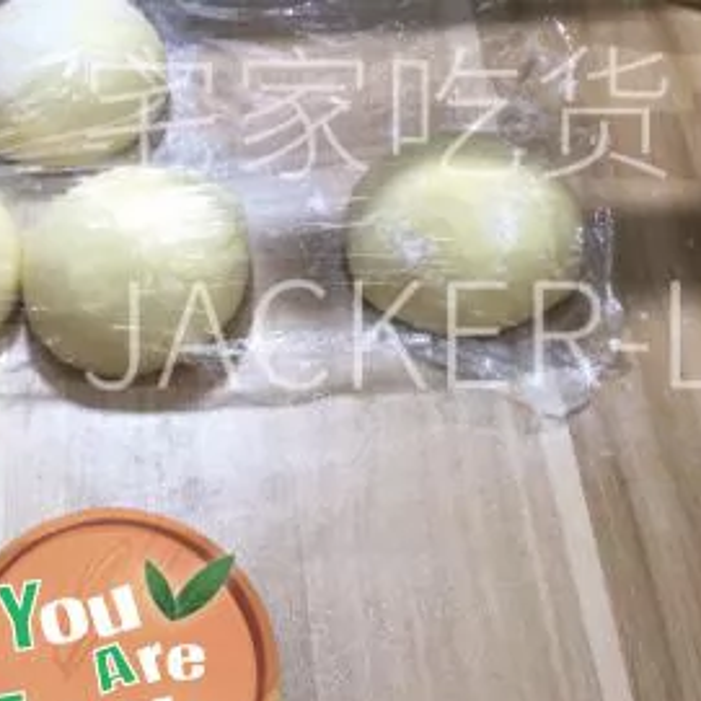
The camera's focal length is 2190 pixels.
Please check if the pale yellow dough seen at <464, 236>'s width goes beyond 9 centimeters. no
